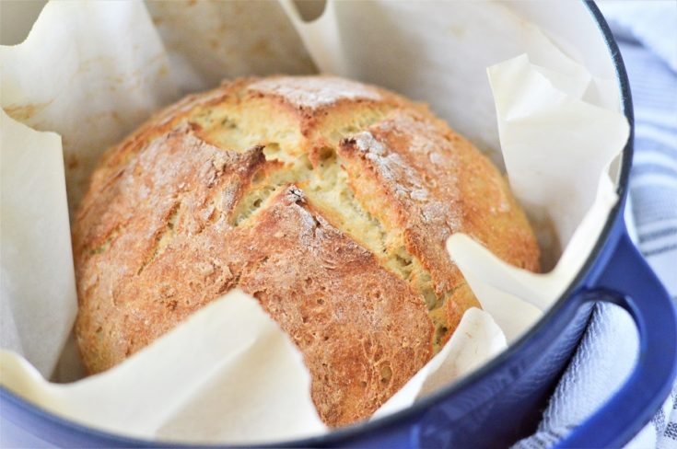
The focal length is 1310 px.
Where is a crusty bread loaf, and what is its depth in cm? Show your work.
Position in the image: (294, 227)
Edges: (76, 227), (530, 231)
Size in the image = √((530 - 76)² + (231 - 227)²) = 454 px
Real size ≈ 19.5 cm
Depth = focal length · real size / size in the image = 1310 · 19.5 / 454 = 56.3 cm
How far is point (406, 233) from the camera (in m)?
0.552
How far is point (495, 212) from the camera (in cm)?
58.2
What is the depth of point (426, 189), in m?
0.566
